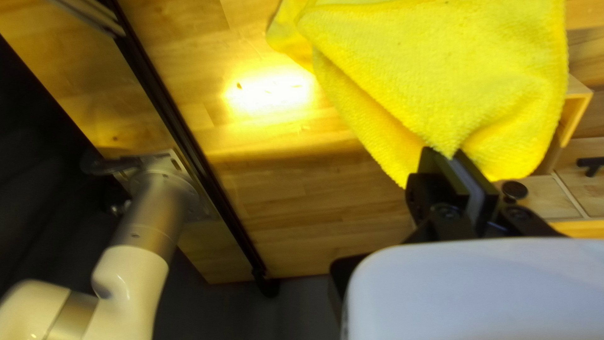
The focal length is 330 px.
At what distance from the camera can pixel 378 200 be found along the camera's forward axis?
0.64m

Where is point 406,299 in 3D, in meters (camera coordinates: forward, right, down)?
(0.066, 0.021, 0.025)

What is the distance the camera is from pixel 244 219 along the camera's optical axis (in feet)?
2.26

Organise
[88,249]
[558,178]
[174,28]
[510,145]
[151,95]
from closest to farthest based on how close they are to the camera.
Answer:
[510,145] → [174,28] → [151,95] → [558,178] → [88,249]

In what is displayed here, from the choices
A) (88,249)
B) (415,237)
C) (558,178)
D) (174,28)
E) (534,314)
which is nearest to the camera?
(534,314)

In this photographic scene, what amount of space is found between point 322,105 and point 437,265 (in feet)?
1.45

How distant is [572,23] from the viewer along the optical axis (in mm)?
409

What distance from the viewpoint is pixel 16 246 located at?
25.13 inches

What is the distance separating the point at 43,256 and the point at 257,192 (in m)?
0.47

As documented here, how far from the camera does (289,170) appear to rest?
0.59 meters

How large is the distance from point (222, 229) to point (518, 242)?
0.68 m

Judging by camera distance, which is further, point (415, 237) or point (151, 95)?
point (151, 95)

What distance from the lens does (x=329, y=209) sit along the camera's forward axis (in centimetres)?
65.9

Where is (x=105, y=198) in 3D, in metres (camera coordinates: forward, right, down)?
(0.620, -0.365, 0.047)

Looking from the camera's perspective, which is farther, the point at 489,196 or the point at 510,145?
the point at 510,145

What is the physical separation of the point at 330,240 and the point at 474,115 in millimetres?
625

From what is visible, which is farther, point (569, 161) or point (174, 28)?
point (569, 161)

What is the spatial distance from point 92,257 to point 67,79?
0.42 metres

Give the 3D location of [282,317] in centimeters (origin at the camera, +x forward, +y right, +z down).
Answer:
(80.6, -4.5, 34.9)

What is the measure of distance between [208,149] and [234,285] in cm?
47.4

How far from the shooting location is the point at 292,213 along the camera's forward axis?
0.67 metres

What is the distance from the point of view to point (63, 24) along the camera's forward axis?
1.401ft

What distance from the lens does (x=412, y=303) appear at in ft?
0.21
